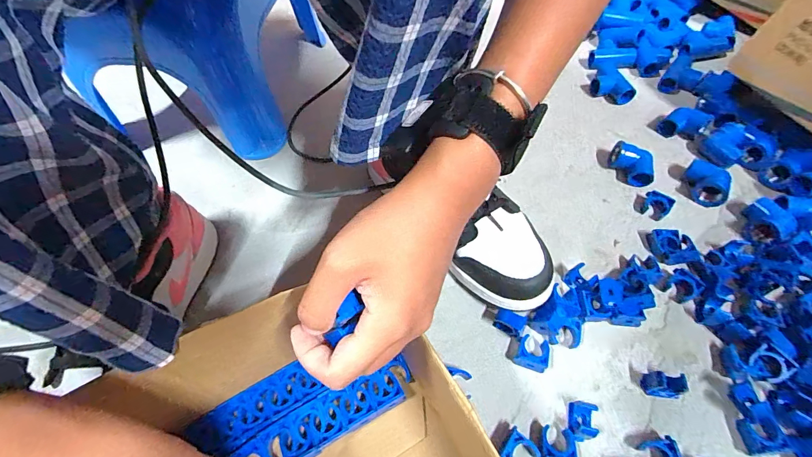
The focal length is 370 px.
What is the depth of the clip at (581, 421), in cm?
30.6
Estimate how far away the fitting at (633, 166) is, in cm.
44.7
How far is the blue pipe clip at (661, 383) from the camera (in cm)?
31.6
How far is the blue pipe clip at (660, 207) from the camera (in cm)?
42.0
